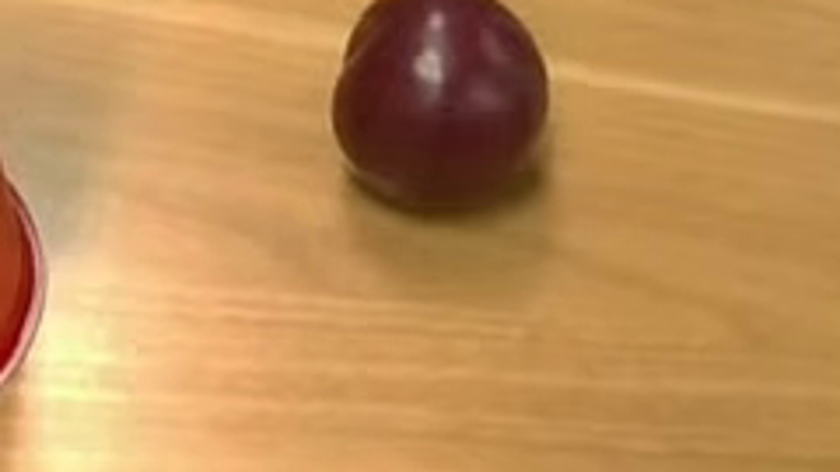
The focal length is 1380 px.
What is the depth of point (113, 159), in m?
0.328
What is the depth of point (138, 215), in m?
0.319
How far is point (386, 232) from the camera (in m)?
0.325
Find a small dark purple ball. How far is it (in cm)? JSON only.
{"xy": [446, 82], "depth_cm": 30.5}
